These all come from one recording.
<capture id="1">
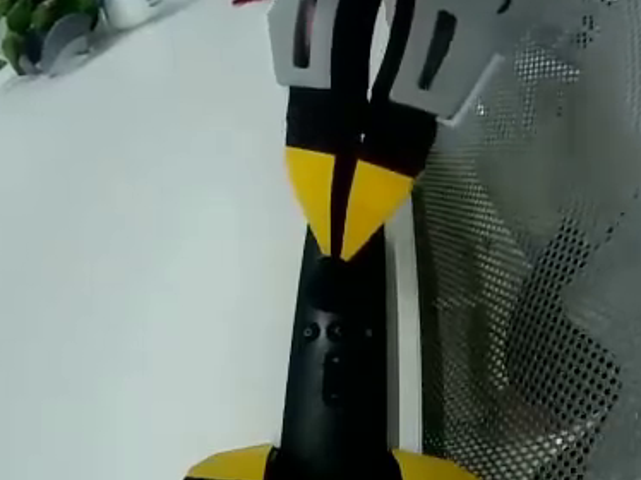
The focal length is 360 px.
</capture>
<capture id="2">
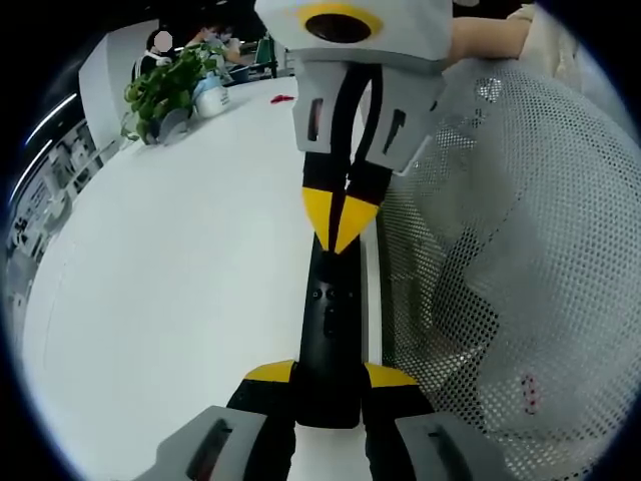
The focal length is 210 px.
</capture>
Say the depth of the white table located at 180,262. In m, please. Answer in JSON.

{"answer_m": 0.168}

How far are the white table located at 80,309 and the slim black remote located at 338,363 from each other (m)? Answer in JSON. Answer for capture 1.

{"answer_m": 0.140}

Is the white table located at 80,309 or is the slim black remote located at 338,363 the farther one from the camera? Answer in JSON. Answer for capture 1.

{"answer": "white table"}

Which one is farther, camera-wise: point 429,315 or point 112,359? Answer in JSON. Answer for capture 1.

{"answer": "point 429,315"}

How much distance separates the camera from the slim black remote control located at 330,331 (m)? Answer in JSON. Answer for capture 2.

{"answer_m": 0.127}

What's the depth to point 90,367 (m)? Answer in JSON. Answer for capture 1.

{"answer_m": 0.140}

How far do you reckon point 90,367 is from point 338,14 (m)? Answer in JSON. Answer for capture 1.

{"answer_m": 0.182}

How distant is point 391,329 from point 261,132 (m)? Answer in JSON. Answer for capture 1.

{"answer_m": 0.168}

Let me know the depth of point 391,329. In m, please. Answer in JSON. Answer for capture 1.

{"answer_m": 0.152}

